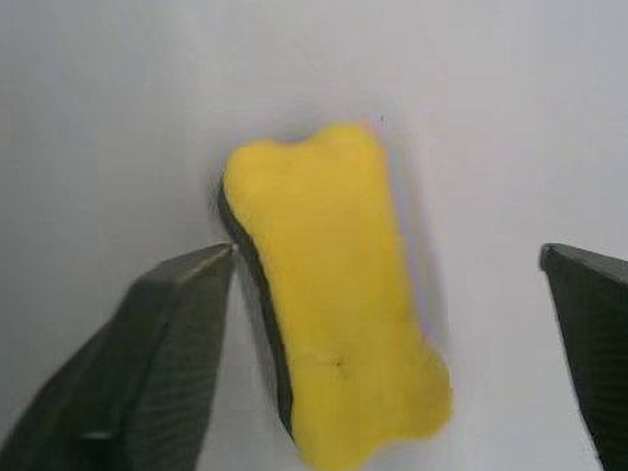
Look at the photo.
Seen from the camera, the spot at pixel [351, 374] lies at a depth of 12.0 cm.
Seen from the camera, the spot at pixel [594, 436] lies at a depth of 8.1 cm.
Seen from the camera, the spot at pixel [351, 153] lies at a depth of 12.2 cm.
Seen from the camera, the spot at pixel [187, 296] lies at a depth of 7.6 cm.
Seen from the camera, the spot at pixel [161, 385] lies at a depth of 6.6 cm.
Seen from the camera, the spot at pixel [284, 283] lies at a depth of 11.7 cm.
